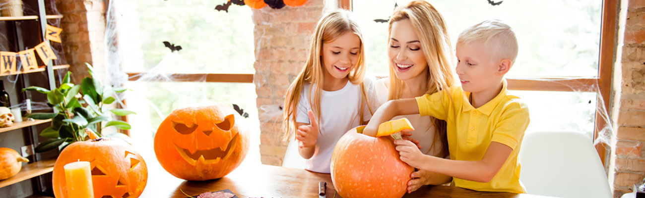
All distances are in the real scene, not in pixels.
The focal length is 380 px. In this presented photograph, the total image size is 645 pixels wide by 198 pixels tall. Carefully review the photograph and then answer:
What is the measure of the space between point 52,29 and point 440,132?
3.17m

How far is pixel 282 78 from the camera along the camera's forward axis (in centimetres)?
271

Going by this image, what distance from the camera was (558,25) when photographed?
2.15 m

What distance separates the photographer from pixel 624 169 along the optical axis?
2018mm

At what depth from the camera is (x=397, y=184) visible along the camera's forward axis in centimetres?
104

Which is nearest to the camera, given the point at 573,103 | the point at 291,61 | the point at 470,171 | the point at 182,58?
the point at 470,171

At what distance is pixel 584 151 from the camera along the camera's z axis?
1.65 m

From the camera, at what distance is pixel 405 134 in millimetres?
1133

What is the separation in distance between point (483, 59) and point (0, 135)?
3.40m

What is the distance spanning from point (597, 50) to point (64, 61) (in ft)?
13.2

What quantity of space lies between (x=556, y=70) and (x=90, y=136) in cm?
231

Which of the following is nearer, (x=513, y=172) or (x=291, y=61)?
(x=513, y=172)

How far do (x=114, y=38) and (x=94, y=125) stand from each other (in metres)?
0.93

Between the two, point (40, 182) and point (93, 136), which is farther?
point (40, 182)

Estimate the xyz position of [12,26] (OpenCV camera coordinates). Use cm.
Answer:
(-242, -56, 300)

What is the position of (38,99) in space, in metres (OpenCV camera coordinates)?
(-2.37, 0.00, 3.21)

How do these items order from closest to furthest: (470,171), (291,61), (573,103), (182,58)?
1. (470,171)
2. (573,103)
3. (291,61)
4. (182,58)

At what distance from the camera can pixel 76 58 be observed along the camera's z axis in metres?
3.38

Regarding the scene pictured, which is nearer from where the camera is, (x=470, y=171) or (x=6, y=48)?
(x=470, y=171)

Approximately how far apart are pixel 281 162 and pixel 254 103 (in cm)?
53

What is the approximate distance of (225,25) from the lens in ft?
9.75

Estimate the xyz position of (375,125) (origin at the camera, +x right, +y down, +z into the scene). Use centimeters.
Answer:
(17, 8, 120)

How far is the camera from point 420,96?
138 cm
